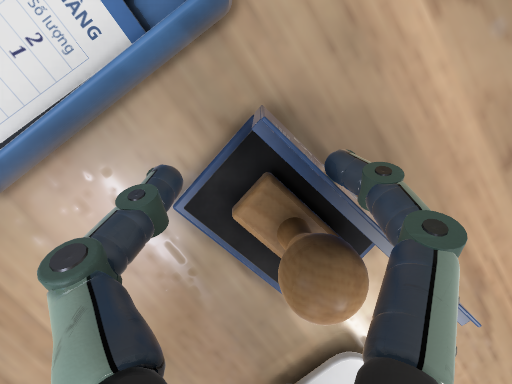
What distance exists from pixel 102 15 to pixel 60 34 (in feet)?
0.07

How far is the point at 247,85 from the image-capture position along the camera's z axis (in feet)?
0.51

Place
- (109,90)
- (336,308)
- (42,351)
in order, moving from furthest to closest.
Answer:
(42,351), (109,90), (336,308)

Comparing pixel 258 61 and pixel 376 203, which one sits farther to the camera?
pixel 258 61

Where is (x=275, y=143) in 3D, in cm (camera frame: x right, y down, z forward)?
(0.6, -1.5, 8.5)

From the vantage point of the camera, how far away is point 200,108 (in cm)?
15.5

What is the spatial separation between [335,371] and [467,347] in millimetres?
112

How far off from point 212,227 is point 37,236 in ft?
0.33

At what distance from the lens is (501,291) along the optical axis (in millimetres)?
204

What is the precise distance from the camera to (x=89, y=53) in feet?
0.44

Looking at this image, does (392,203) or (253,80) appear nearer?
(392,203)

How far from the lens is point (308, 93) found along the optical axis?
15.9 cm

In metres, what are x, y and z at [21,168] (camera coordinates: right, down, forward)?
(-0.116, -0.012, 0.138)

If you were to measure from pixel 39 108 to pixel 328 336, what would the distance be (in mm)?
220

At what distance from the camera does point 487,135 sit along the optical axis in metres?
0.18

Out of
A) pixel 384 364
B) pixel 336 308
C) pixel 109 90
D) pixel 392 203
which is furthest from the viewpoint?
pixel 109 90

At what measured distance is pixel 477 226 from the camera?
190 mm

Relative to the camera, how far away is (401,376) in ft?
0.12

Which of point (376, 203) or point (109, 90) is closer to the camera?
point (376, 203)

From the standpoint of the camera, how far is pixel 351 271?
0.09 m

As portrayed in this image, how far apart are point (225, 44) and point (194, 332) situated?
17.7 cm

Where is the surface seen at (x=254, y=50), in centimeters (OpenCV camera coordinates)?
(-0.1, -7.6, 15.1)
